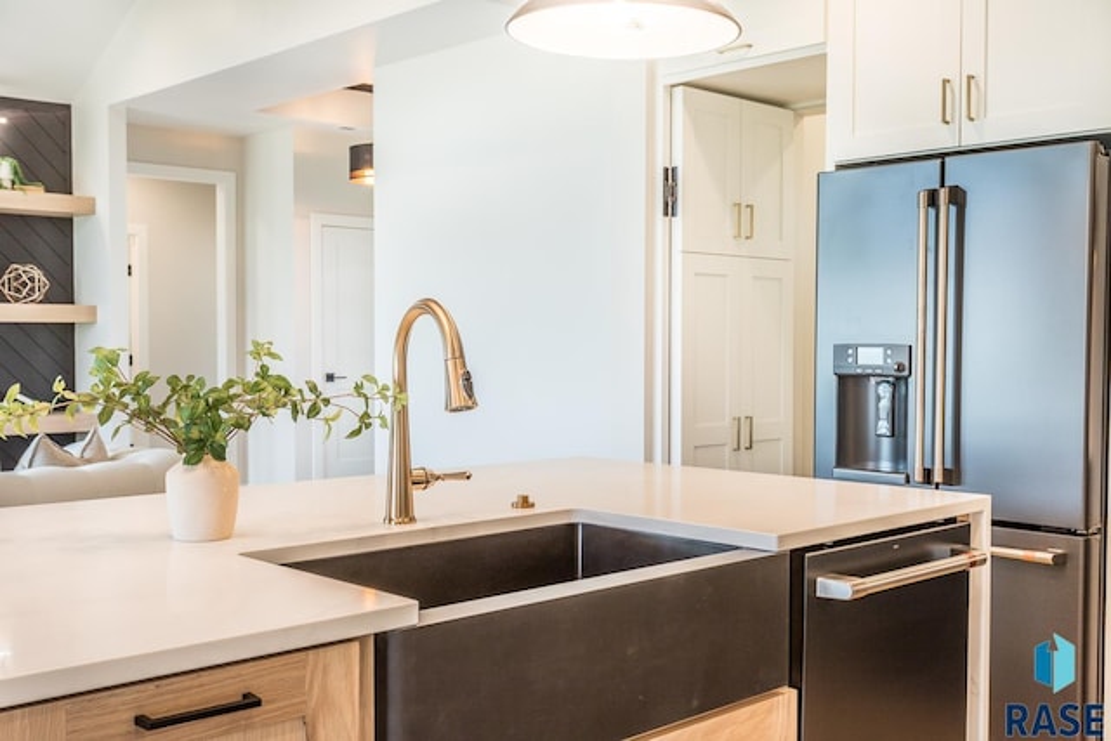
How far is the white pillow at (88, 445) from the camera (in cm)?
337.9
